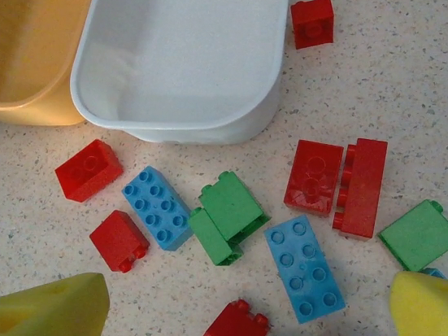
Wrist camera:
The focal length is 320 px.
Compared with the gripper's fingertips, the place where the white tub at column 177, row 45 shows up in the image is higher.
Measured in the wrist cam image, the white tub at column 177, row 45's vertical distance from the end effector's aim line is 4.5 centimeters up.
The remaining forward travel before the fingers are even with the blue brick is 9.0 centimeters.
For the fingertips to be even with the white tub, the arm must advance 26.3 centimeters.
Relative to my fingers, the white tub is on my left.
